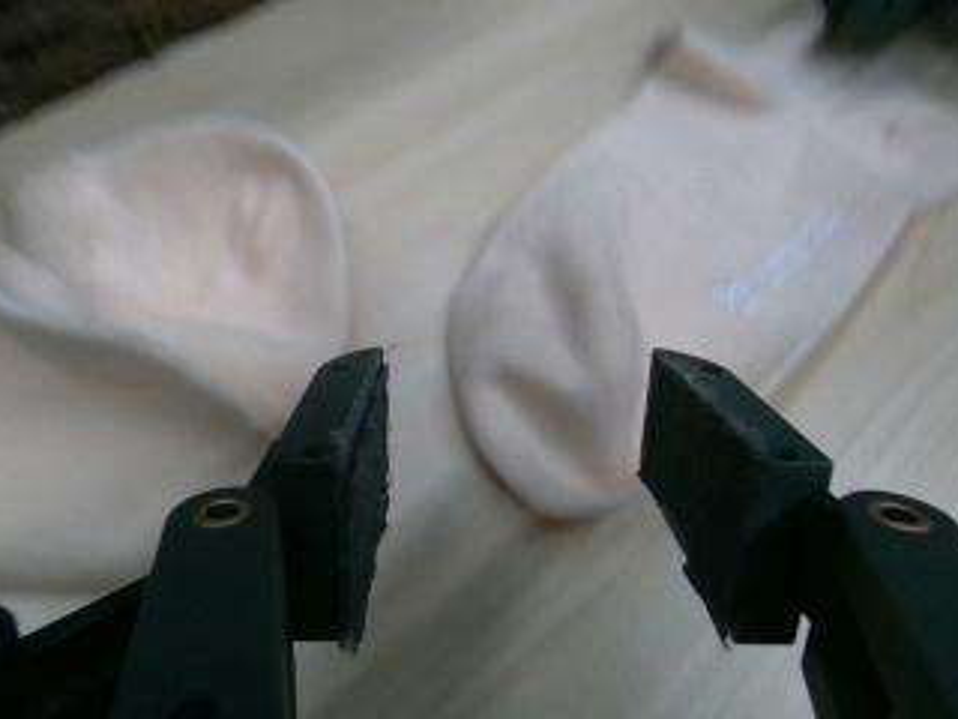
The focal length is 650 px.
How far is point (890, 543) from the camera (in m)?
0.060
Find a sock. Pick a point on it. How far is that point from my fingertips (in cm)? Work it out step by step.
Where the fingertips would meet: at (516, 403), depth ≈ 11.4 cm
Sock: at (702, 232), depth ≈ 17.0 cm
Forward = object depth - fingertip depth = 17.0 - 11.4 = 5.6 cm
Right of the fingertips ≈ 5.4 cm
Down from the fingertips ≈ -4.1 cm
Straight-line distance = sqrt(forward^2 + right^2 + down^2) = sqrt(5.6^2 + 5.4^2 + (-4.1)^2) = 8.8 cm
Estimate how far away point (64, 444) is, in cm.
12.4
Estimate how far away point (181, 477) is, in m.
0.117
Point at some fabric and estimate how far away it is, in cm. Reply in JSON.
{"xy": [34, 417], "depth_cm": 12.4}
